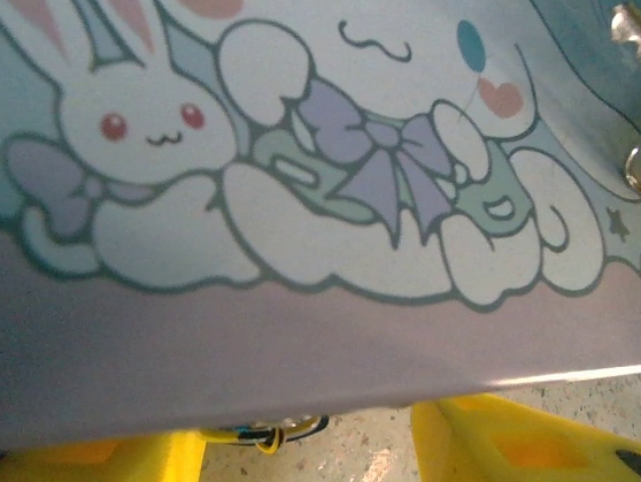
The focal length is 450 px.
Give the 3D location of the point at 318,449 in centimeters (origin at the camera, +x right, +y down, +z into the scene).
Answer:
(-0.1, 5.4, 11.5)

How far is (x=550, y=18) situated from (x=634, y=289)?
4.7cm

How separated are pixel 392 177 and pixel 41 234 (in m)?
0.033

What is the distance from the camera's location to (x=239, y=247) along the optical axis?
0.124 feet

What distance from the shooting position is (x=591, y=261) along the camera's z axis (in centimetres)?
6.5

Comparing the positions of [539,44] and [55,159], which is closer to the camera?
[55,159]

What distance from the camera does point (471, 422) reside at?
2.83 inches

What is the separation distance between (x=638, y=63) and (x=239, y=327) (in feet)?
0.334

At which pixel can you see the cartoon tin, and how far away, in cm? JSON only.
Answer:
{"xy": [315, 330], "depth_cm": 4.0}

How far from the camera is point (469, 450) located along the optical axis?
0.065 metres

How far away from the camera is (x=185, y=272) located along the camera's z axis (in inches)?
1.38

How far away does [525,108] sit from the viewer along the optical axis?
0.218 ft

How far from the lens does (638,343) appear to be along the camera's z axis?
6.6 centimetres

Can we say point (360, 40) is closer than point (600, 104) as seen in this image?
Yes

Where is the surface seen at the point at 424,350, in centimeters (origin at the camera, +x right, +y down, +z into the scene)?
(1.0, 1.1, 4.5)

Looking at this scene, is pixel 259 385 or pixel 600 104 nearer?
pixel 259 385

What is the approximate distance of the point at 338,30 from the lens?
5.0 centimetres

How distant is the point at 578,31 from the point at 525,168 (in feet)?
0.130
